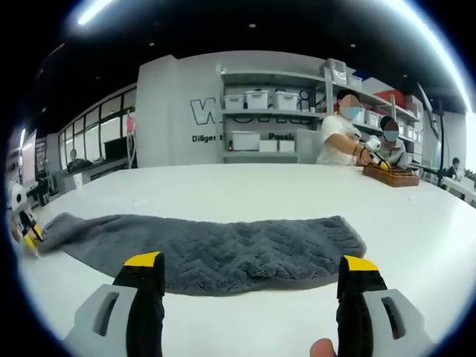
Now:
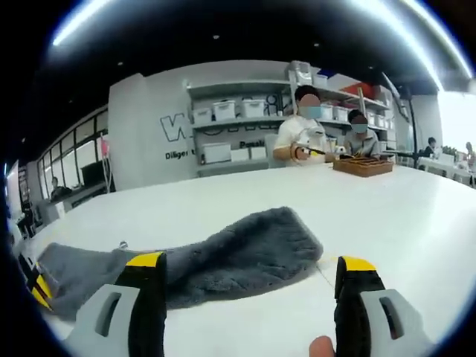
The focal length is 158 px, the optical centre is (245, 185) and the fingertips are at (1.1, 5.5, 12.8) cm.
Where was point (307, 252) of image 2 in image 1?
[352, 250]
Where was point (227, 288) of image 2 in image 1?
[273, 273]
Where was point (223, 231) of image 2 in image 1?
[262, 223]
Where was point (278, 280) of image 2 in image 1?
[323, 271]
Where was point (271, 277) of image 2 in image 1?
[317, 268]
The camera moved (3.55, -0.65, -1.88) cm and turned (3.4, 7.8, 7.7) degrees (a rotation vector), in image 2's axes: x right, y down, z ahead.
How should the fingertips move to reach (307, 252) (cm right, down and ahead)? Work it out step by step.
In image 1: (352, 250)
Lens distortion: too large to triangulate
Estimated depth ≈ 18.7 cm
Right of the camera ≈ 8.3 cm
Down from the camera ≈ 9.0 cm
Offset = (right, down, depth) - fingertips = (8.3, 9.0, 18.7) - (1.1, 5.5, 12.8) = (7.2, 3.5, 5.9) cm
Would closing now pinch that exact spot? no
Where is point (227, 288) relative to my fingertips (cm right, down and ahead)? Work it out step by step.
In image 1: (273, 273)
Lens distortion: too large to triangulate
Estimated depth ≈ 16.3 cm
Right of the camera ≈ -2.2 cm
Down from the camera ≈ 12.6 cm
Offset = (right, down, depth) - fingertips = (-2.2, 12.6, 16.3) - (1.1, 5.5, 12.8) = (-3.3, 7.1, 3.5) cm
Would closing now pinch that exact spot? no
